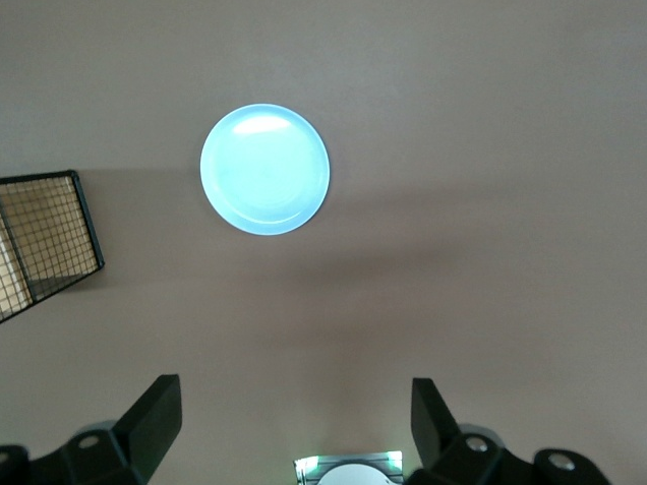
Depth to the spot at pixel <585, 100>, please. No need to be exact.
Roughly 53 centimetres.
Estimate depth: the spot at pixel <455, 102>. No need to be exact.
I'd say 54 centimetres.
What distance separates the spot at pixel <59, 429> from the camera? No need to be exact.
Roughly 73 centimetres from the viewpoint.
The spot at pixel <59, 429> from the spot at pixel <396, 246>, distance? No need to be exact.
Around 70 centimetres, point to point.
